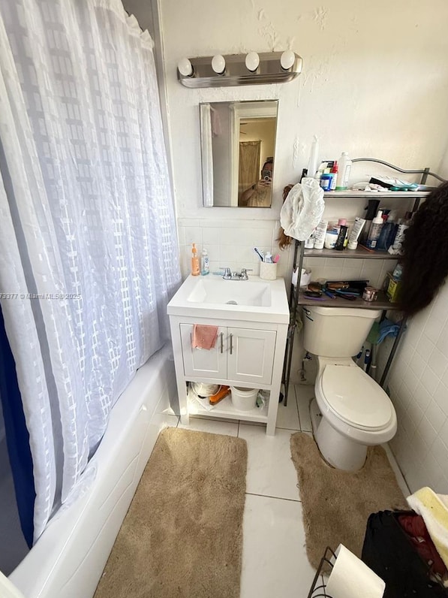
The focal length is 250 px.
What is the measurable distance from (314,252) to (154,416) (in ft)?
4.16

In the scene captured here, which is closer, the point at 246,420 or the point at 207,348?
the point at 207,348

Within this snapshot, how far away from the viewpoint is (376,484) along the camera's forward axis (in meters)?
1.34

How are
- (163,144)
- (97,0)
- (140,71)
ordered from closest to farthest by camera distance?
(97,0) < (140,71) < (163,144)

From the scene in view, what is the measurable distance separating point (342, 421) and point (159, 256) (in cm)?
125

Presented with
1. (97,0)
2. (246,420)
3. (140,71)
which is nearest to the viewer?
(97,0)

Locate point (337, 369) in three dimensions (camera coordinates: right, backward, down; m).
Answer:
(0.66, -1.50, 0.41)

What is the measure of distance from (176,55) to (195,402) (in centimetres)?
194

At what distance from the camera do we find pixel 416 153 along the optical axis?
4.24 ft

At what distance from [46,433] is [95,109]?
1.10 metres

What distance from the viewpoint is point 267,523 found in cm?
120

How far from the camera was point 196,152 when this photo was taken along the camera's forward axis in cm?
144

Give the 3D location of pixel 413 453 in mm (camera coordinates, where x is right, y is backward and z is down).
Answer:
(970, -1323, 791)

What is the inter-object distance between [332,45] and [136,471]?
2255 millimetres

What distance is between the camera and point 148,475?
1.35 m

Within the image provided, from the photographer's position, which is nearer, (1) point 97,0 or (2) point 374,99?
(1) point 97,0

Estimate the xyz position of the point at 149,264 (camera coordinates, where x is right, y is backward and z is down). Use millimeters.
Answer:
(-387, -1314, -182)

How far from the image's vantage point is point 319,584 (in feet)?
3.40

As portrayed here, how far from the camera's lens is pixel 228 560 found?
1076 millimetres

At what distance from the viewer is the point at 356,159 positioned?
4.25ft

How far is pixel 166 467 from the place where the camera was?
1.39m

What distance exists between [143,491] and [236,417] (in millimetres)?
605
